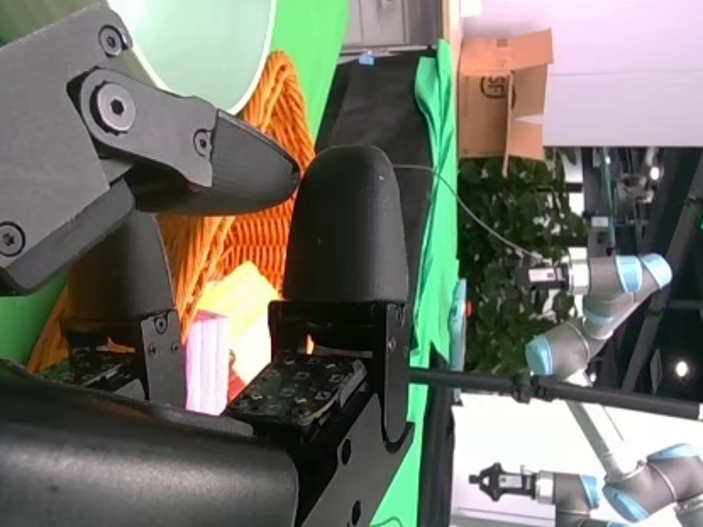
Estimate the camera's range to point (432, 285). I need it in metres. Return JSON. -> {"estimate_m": 1.26}
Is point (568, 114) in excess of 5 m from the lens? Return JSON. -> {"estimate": false}
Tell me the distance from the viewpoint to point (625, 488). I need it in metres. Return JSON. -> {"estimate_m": 1.67}
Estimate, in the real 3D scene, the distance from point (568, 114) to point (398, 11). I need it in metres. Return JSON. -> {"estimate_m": 1.00}
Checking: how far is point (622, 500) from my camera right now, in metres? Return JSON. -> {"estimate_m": 1.67}
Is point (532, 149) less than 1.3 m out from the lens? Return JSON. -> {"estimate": false}
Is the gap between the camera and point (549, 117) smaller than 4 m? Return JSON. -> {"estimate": true}
